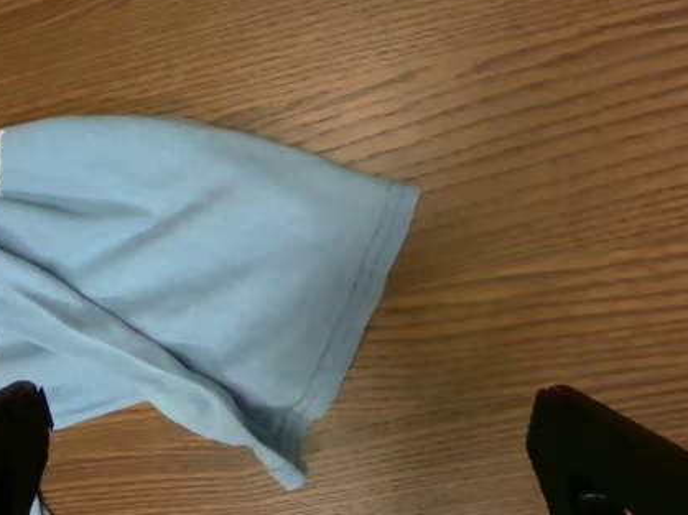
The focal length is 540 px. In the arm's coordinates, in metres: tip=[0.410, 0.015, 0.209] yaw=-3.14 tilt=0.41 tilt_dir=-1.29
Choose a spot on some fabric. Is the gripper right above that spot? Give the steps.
Fabric: pixel (130, 260)
Where the gripper would land: (333, 264)
Gap right in the picture ≈ -0.124 m
Gap up in the picture ≈ -0.002 m
Picture right, in the arm's axes = (cos(yaw), sin(yaw)) = (cos(-3.14), sin(-3.14)) = (-1.000, -0.002)
Picture up, in the arm's axes = (-sin(yaw), cos(yaw)) = (0.002, -1.000)
Move = gap right × picture right + gap up × picture up = -0.124 × (-1.000, -0.002) + (-0.002) × (0.002, -1.000) = (0.124, 0.002) m
New position = tip + move = (0.410, 0.015) + (0.124, 0.002) = (0.534, 0.017) m
Length of the move = √(0.124² + 0.002²) = 0.124 m
Lined up (within 0.02 m)? 0.124 ≥ 0.02, so no
